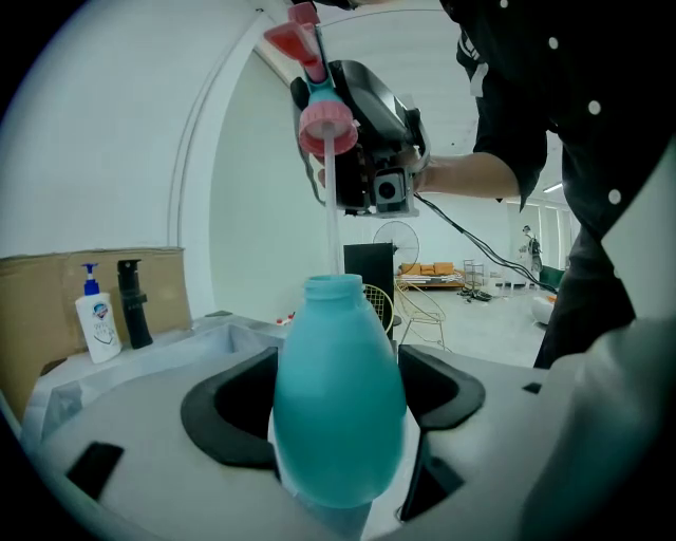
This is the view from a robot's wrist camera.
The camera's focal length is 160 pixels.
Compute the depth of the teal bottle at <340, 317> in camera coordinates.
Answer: Looks like 0.06 metres.
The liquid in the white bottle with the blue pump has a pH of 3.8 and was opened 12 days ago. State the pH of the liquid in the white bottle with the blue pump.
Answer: pH 3.8
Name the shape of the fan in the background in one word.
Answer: Round
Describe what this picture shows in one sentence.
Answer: A person in a dark shirt holds a device gripping a pink spray top above an open teal bottle, with a white pump bottle to the left and a bright room behind.
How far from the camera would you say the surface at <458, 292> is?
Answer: The camera is 3.59 metres from the surface at <458, 292>.
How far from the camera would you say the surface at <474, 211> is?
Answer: 3.68 metres, roughly.
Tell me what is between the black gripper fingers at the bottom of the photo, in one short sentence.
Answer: The gripper fingers are around a teal bottle with its top off.
